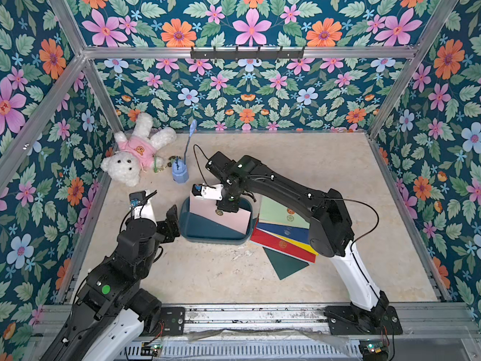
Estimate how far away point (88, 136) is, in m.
1.04
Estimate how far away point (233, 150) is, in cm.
115.3
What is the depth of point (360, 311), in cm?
66.2
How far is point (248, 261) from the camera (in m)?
0.86
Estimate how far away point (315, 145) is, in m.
1.19
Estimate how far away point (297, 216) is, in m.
0.60
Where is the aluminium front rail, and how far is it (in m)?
(206, 328), 0.740 m
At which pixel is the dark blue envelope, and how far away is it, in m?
(304, 234), 0.912 m
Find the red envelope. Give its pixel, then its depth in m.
(260, 237), 0.916 m
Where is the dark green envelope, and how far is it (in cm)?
(283, 265), 85.6 cm
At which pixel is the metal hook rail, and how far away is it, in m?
(258, 54), 0.932 m
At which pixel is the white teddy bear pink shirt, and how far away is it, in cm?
(136, 154), 104.2 cm
